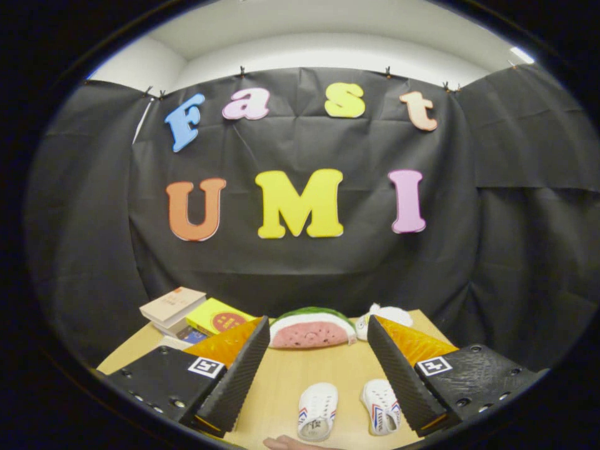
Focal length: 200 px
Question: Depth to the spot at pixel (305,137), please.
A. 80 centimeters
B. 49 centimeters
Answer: A

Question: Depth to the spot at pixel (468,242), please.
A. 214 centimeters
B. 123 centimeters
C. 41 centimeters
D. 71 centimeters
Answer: D

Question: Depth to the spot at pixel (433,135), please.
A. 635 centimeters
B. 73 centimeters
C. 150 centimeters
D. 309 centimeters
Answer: B

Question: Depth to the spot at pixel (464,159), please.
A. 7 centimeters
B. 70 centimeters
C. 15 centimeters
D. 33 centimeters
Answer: B

